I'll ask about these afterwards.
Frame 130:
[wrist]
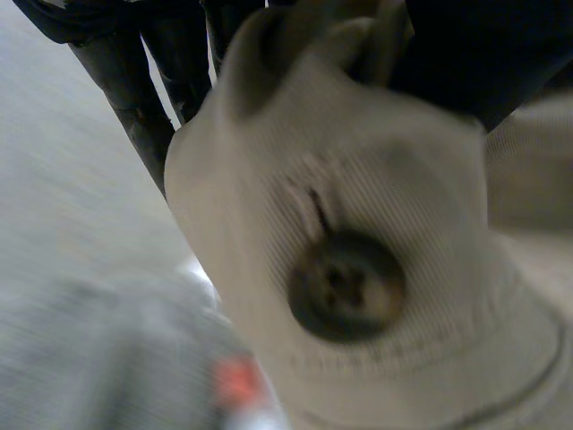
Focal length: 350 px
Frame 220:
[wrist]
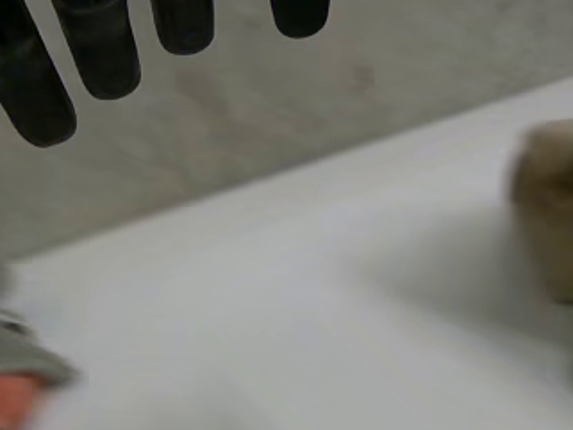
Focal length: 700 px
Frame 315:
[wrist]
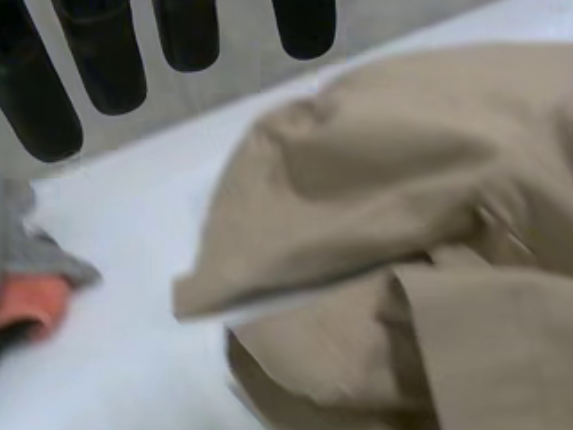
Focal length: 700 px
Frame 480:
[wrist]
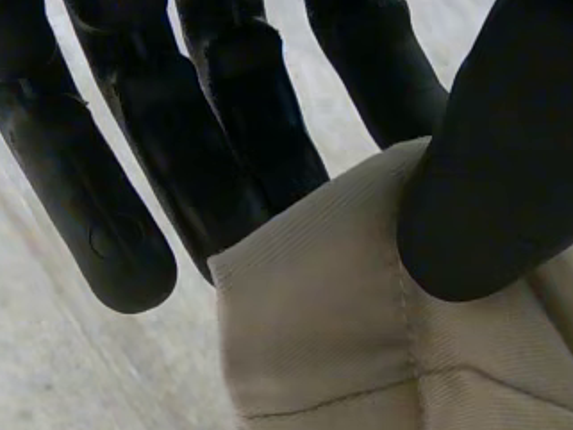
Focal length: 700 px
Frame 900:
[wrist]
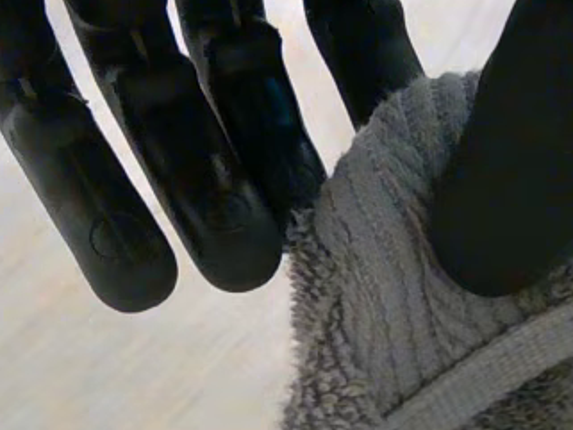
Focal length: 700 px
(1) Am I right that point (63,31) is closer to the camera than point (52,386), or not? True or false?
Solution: false
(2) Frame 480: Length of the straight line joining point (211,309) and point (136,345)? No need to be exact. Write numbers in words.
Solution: nine centimetres
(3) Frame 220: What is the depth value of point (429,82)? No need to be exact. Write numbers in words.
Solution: eighty-two centimetres
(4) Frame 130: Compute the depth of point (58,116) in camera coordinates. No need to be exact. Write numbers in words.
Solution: fifty centimetres
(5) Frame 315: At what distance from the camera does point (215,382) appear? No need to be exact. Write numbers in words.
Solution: thirty-two centimetres
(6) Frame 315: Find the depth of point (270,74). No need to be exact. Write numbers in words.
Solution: eighty-two centimetres
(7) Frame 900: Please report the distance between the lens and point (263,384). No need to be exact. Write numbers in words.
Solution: fifty-five centimetres
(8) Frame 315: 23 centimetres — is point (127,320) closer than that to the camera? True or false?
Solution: false
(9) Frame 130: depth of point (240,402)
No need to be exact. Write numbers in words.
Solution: twenty-six centimetres
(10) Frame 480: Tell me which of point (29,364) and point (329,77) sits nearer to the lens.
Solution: point (29,364)
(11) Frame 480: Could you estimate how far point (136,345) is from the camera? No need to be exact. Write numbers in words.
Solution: sixty-nine centimetres
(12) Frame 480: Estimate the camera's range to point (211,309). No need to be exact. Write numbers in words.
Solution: seventy-three centimetres
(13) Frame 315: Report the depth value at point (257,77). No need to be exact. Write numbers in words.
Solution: eighty-one centimetres
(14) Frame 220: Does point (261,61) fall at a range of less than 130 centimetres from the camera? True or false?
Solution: true
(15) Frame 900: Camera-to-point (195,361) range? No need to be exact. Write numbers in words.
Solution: fifty-six centimetres
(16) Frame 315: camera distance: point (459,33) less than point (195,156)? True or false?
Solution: false
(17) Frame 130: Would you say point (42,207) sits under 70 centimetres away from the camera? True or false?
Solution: true
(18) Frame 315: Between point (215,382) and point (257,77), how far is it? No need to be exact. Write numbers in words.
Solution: fifty-four centimetres
